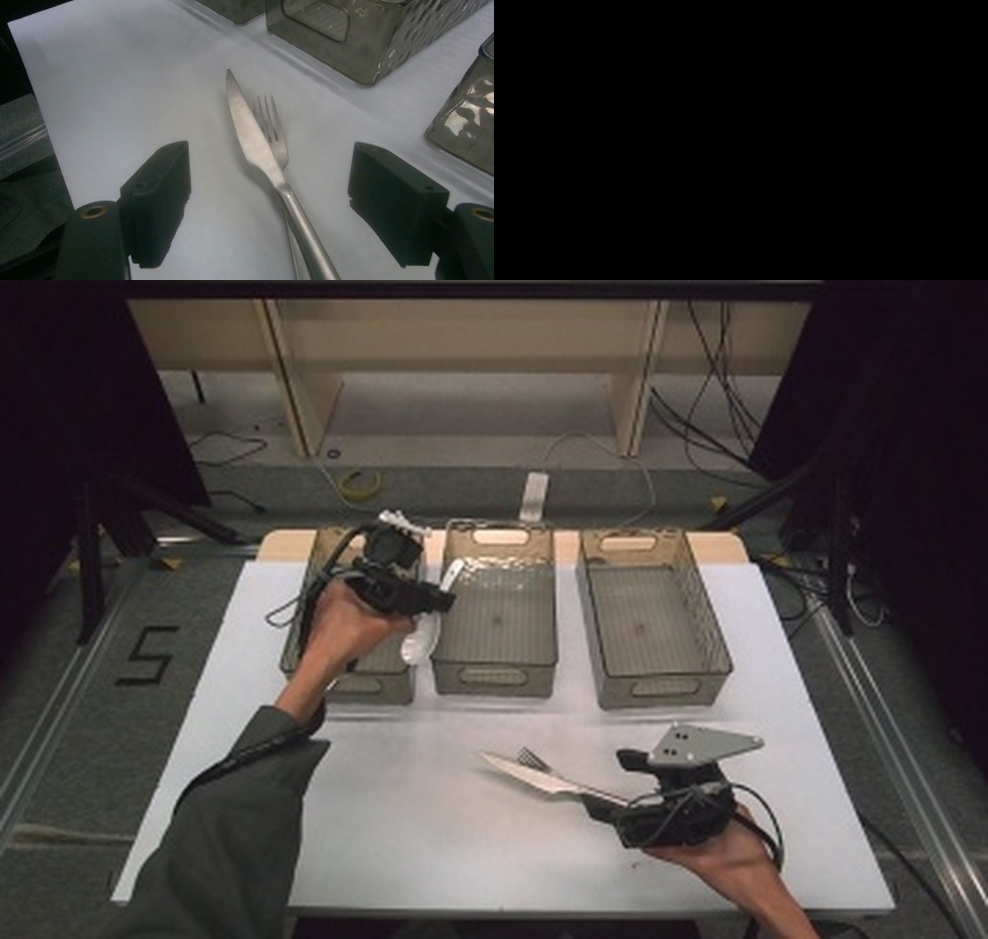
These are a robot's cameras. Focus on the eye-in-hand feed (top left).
Input: Distance, the knife at (256, 147) to the surface at (39, 127)? (in inches) Reply in plain English.
Output: Just about 49.8 inches.
Input: Estimate the real-world distance between the surface at (258, 189) and the surface at (50, 184). (in inches) Reply in plain English.
Output: Just about 9.1 inches.
Input: Estimate the camera's range to the knife at (256, 147). (in inches) Reply in plain English.
Output: The camera is 7.3 inches from the knife at (256, 147).
Input: Please compare the surface at (418, 209) and the surface at (258, 189) and say which is nearer to the camera. Reply in plain English.
Output: The surface at (418, 209) sits closer.
Input: Distance of the surface at (39, 127) from the lens? (in inches) Reply in plain English.
Output: Somewhere near 42.4 inches.
Input: In the actual world, the surface at (418, 209) is how far from the surface at (304, 55)? (in inches) Reply in plain English.
Output: The distance is about 9.2 inches.
Input: What distance separates the surface at (78, 176) from the camera? (in inches) Reply in plain English.
Output: Looks like 8.2 inches.
